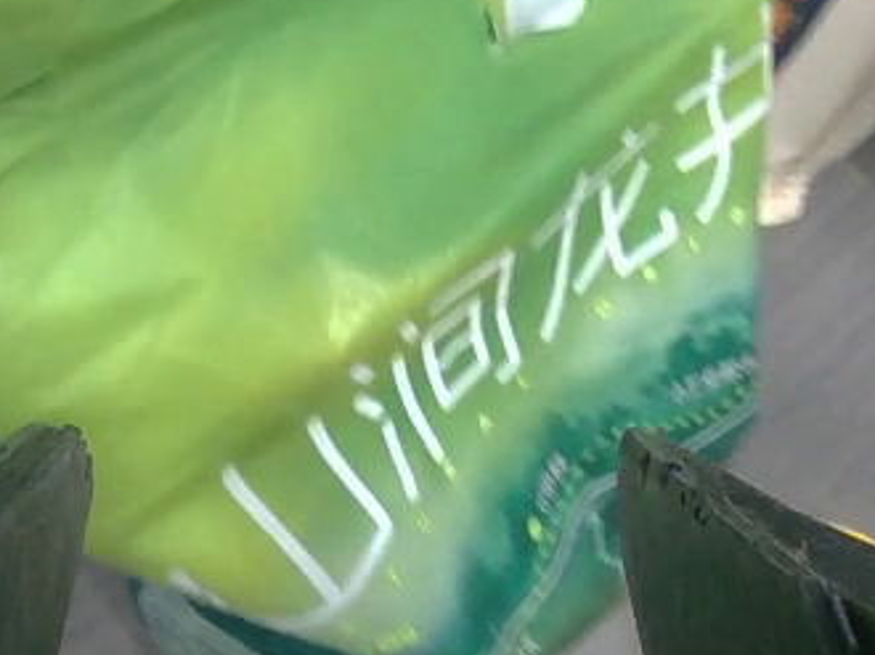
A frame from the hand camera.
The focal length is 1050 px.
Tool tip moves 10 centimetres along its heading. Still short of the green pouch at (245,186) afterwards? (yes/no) No
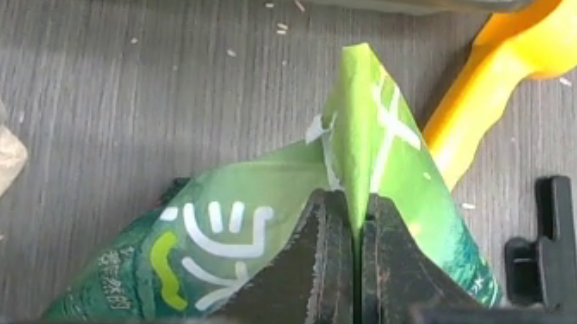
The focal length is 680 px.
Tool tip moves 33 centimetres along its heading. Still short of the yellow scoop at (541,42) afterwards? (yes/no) No
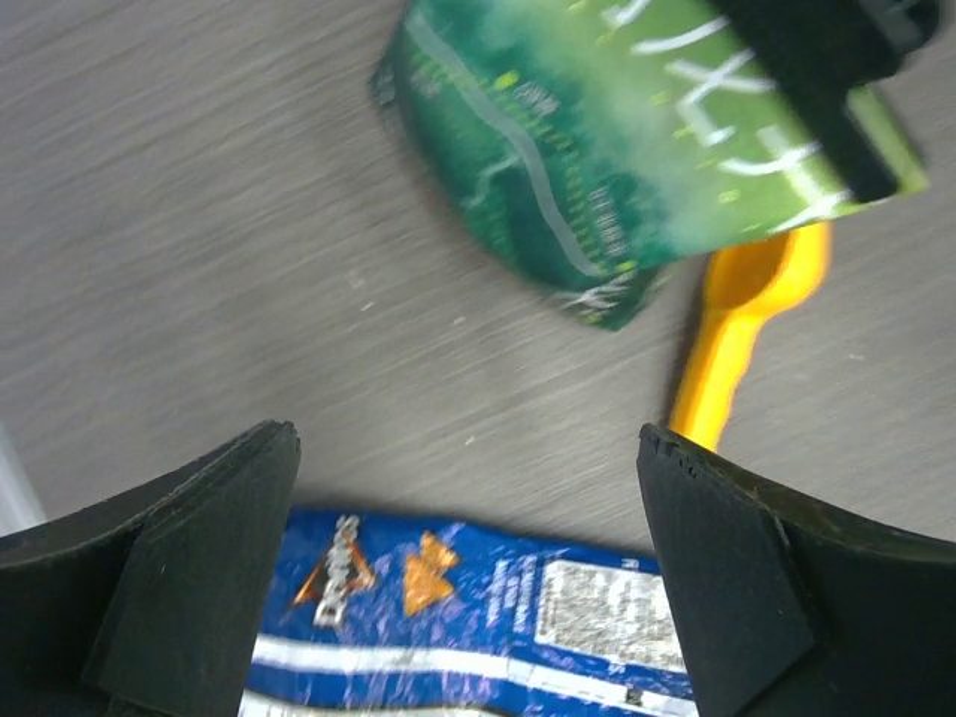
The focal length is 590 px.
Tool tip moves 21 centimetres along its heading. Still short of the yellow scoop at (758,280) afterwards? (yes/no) No
